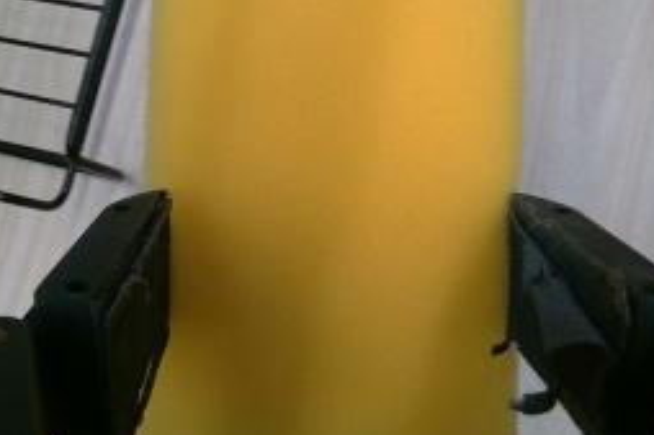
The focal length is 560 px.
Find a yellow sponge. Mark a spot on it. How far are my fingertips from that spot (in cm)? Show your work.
Where the fingertips would meet: at (333, 240), depth ≈ 11.4 cm
Yellow sponge: at (336, 81), depth ≈ 9.7 cm
Ahead = object depth - fingertip depth = 9.7 - 11.4 = -1.7 cm
Right of the fingertips ≈ -0.1 cm
Down from the fingertips ≈ -2.9 cm
Straight-line distance = √(ahead² + right² + down²) = √((-1.7)² + (-0.1)² + (-2.9)²) = 3.4 cm
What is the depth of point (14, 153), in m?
0.23
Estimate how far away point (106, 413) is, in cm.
6.8
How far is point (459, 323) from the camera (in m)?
0.09
